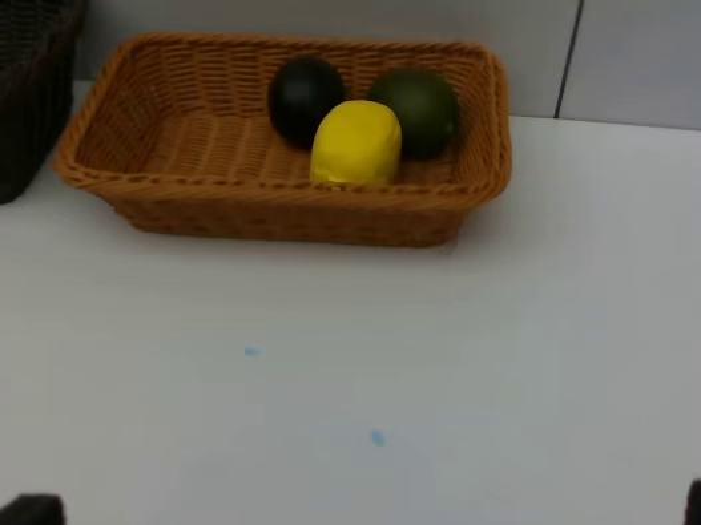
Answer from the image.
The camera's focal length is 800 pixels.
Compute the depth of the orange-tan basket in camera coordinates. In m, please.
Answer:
0.517 meters.
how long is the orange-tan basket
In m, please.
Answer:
0.293 meters.
